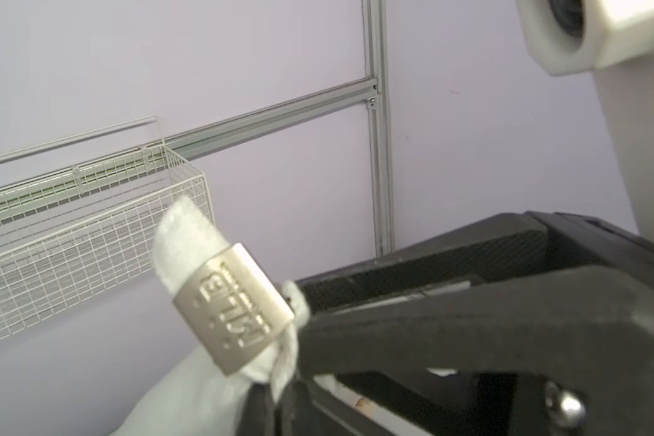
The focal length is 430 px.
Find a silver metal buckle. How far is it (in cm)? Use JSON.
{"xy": [231, 304], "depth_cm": 9.3}
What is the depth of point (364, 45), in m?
0.814
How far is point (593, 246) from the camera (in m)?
0.104
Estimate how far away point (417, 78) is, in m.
0.774
